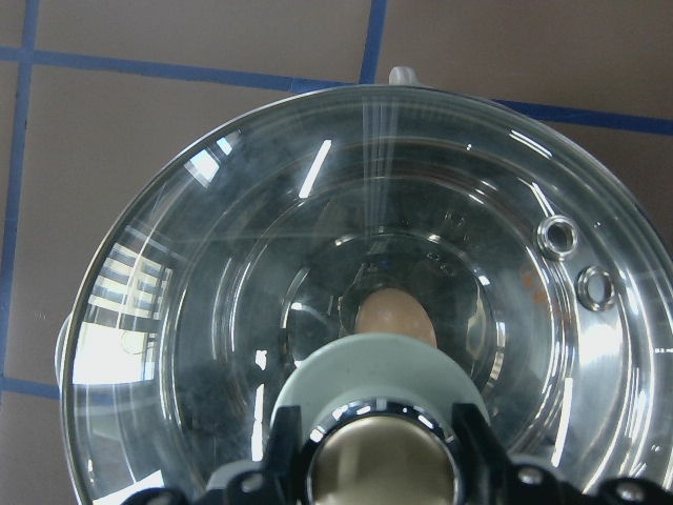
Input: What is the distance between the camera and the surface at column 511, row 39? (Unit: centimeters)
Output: Roughly 31.8 centimeters.
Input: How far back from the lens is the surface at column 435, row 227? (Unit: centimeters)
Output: 27.3 centimeters from the camera.
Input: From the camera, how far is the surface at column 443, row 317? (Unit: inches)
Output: Close to 11.2 inches.
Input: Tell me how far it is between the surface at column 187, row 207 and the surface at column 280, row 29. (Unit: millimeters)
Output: roughly 182 millimeters
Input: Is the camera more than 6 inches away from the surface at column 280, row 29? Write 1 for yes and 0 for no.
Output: 1
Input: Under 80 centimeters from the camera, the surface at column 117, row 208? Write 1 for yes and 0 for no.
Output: 1
